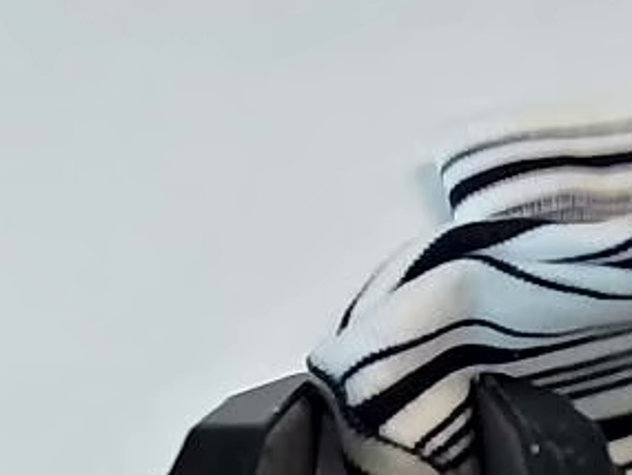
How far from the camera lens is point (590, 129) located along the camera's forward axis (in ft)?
0.360

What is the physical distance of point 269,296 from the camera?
10.3 centimetres

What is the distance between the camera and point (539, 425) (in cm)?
7.0

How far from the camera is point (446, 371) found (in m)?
0.089

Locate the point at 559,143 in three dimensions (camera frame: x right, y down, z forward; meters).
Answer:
(0.040, -0.015, 0.109)

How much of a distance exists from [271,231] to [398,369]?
33 millimetres

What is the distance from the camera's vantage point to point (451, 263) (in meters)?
0.096

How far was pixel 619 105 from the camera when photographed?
0.368 ft

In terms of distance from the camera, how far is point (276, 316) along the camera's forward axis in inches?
3.98

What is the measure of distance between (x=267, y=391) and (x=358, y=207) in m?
0.037

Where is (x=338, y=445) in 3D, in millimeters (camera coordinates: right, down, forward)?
(3, 28, 88)

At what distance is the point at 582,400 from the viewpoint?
0.298 ft

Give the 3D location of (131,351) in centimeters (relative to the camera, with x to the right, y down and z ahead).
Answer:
(-2.7, 1.7, 10.2)

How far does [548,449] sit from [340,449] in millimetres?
30

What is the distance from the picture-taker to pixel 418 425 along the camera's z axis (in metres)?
0.085
